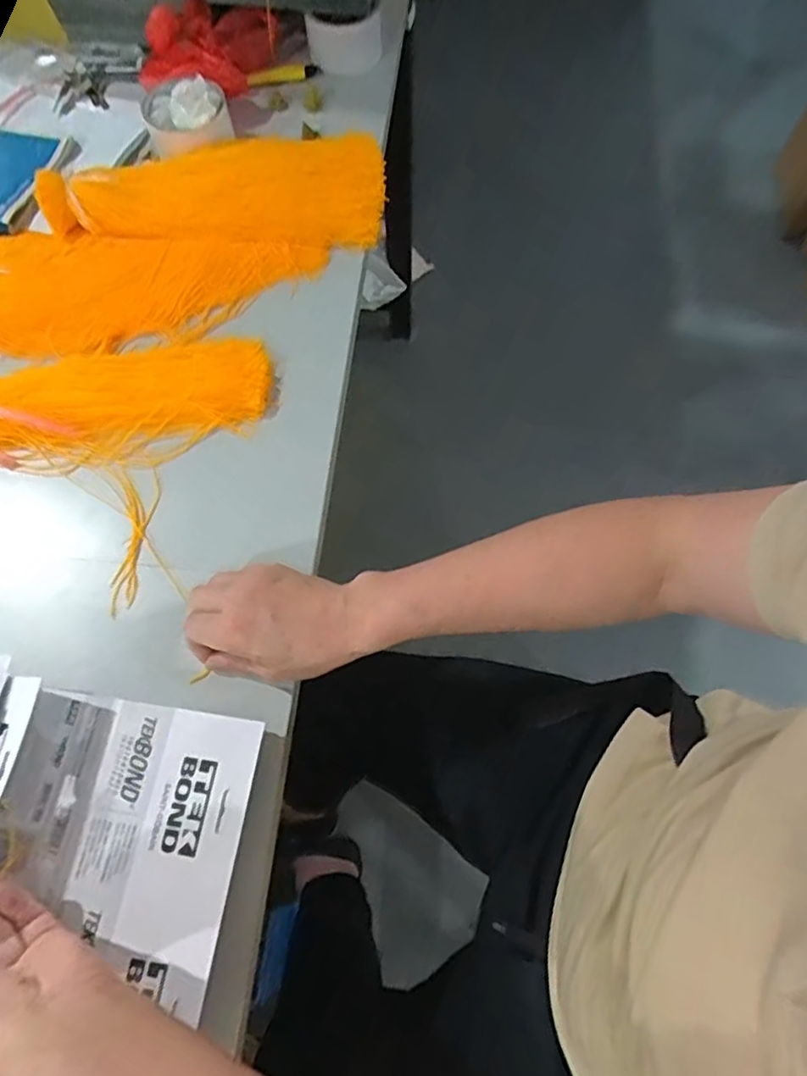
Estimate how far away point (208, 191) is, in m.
0.609
